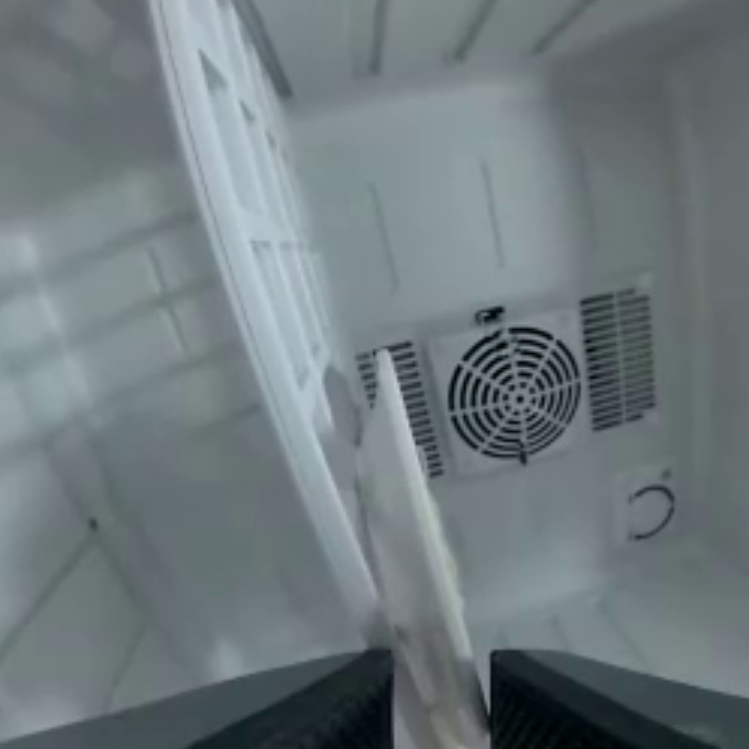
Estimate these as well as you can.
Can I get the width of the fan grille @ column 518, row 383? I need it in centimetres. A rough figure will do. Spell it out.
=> Eight centimetres
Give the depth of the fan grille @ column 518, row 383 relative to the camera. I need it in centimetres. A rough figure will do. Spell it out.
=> Twenty-six centimetres
